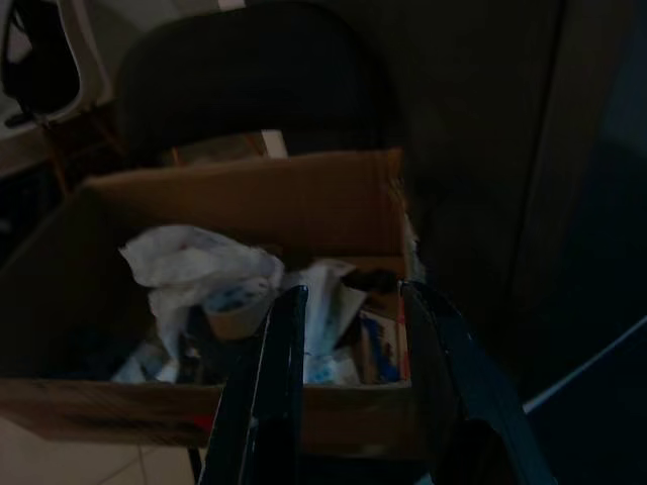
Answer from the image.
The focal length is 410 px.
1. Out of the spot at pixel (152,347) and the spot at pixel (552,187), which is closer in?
Looks like the spot at pixel (552,187).
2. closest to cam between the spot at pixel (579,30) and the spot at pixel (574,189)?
The nearer one is the spot at pixel (579,30).
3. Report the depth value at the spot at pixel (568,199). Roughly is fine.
Close to 42cm.
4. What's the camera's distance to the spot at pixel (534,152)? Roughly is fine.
Approximately 43cm.
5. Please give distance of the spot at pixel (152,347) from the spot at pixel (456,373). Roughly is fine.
~52cm
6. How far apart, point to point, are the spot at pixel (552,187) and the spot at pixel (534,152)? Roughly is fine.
About 4cm apart.
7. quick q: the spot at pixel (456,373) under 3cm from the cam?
no
